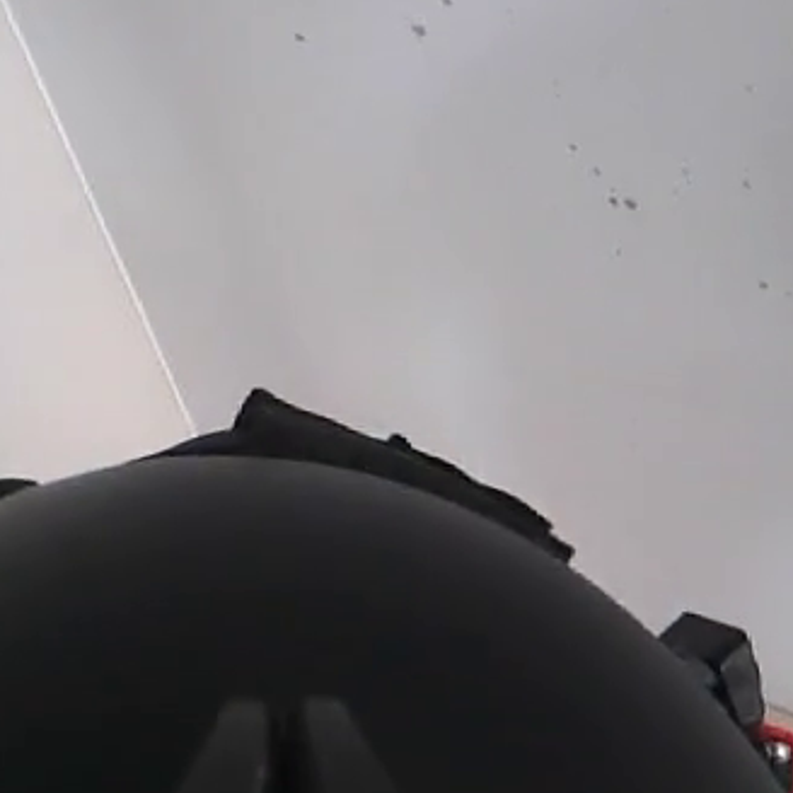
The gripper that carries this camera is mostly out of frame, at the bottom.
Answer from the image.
does the helmet fall within 10 mm of gripper tips
Yes or no?
No
